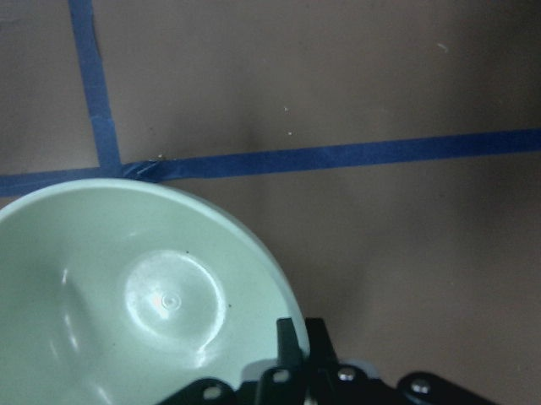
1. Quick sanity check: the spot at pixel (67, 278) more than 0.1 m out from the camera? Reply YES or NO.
YES.
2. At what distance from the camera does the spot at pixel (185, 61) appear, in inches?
Approx. 6.7 in.
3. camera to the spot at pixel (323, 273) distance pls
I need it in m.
Approx. 0.187 m.
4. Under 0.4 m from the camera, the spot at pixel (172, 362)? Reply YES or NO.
YES.
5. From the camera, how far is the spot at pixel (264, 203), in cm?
Approx. 18.1 cm.
